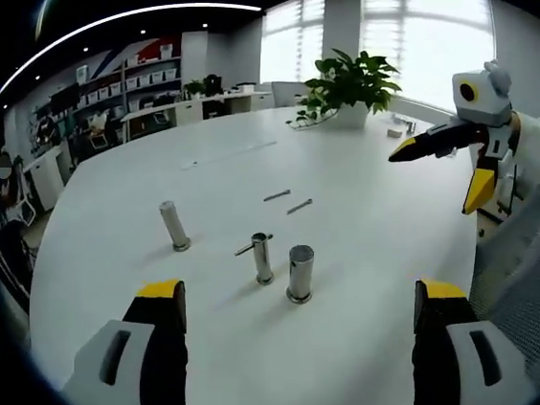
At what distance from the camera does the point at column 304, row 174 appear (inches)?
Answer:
16.1 in
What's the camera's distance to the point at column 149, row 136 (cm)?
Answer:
81.1 cm
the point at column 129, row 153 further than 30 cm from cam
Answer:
yes
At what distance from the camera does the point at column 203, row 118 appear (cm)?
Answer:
359.9 cm
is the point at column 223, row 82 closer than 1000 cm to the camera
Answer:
yes
